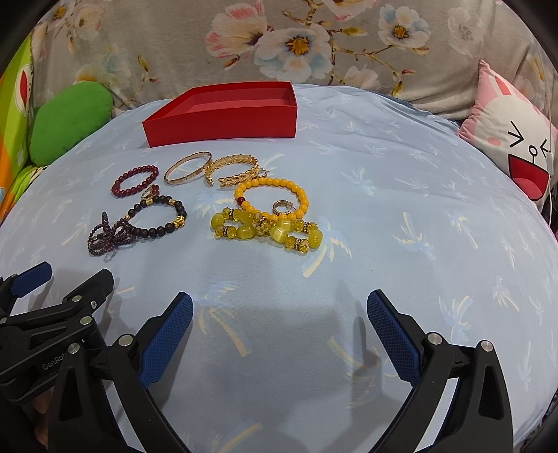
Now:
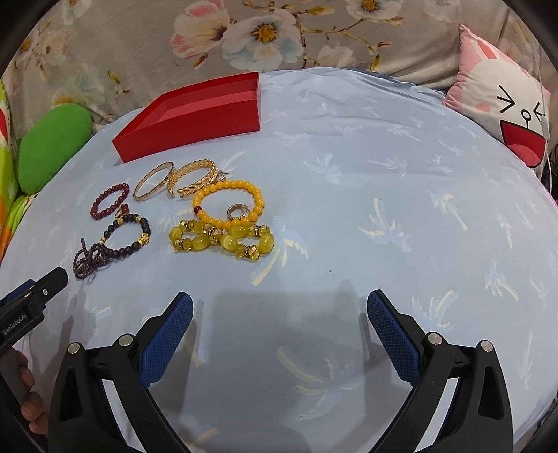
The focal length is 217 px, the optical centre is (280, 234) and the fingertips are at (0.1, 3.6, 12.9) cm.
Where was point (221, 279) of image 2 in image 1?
[269, 268]
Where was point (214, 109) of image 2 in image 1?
[252, 109]
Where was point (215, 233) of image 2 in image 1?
[265, 223]
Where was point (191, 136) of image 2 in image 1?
[225, 132]
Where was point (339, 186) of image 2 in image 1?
[373, 197]
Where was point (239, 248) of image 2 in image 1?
[289, 240]
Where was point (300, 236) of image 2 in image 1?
[344, 236]
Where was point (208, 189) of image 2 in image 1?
[250, 183]
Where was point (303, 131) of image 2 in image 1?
[335, 144]
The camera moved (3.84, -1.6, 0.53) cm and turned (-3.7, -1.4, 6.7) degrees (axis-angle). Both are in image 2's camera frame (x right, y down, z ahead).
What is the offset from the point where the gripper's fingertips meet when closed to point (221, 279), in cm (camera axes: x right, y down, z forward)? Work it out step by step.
Match in image 1: (269, 268)
Lens distortion: small
With the camera's turn undone = (269, 268) rotated by (3.7, 1.4, -6.7) degrees = (278, 255)
Disparity in x = 278 - 221 = 57 px
Pixels from centre = 278 - 280 = -2 px
Depth = (focal length × move right - pixels from centre × move ahead) / disparity = (217 × 3.84 - (-2) × 0.53) / 57 = (833.28 - (-1.06)) / 57 = 834.34 / 57 = 14.6 cm
Right of the camera ≈ -4.1 cm
Down from the camera ≈ 3.2 cm
Offset = (right, down, depth) - fingertips = (-4.1, 3.2, 14.6) - (0.1, 3.6, 12.9) = (-4.2, -0.4, 1.7) cm
Would the fingertips close on that exact spot? no
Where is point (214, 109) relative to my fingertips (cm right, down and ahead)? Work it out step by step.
Match in image 1: (252, 109)
Lens distortion: too large to triangulate
Depth by eye ≈ 23.7 cm
Right of the camera ≈ -8.5 cm
Down from the camera ≈ -16.1 cm
Offset = (right, down, depth) - fingertips = (-8.5, -16.1, 23.7) - (0.1, 3.6, 12.9) = (-8.6, -19.7, 10.8) cm
Would the fingertips close on that exact spot? no
